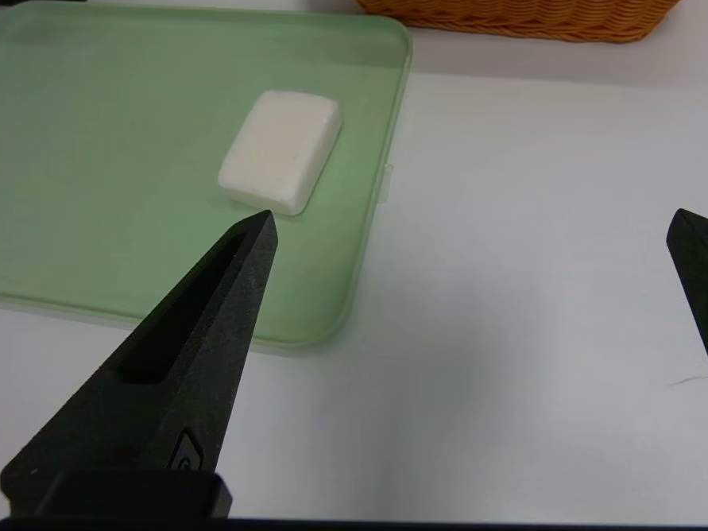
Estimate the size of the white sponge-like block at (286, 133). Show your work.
True size ≈ 8.7 cm
Opposite edges: (254, 206), (305, 93)
Size in pixels = sqrt((305 - 254)^2 + (206 - 93)^2) = 124 px
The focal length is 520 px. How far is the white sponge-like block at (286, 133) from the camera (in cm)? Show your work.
Depth = focal length * true size / size in pixels = 520 * 8.7 / 124 = 36.5 cm
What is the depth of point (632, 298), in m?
0.308
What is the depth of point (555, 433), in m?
0.282
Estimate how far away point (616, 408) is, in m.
0.284
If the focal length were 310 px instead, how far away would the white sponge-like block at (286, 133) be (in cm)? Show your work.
Depth = focal length * true size / size in pixels = 310 * 8.7 / 124 = 21.8 cm
